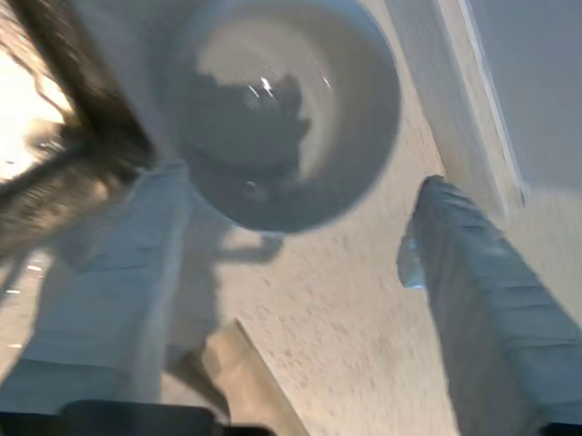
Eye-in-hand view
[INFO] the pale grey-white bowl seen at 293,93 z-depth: 0.266m
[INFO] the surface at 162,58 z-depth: 0.237m
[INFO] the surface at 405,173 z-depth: 0.310m
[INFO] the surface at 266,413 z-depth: 0.298m
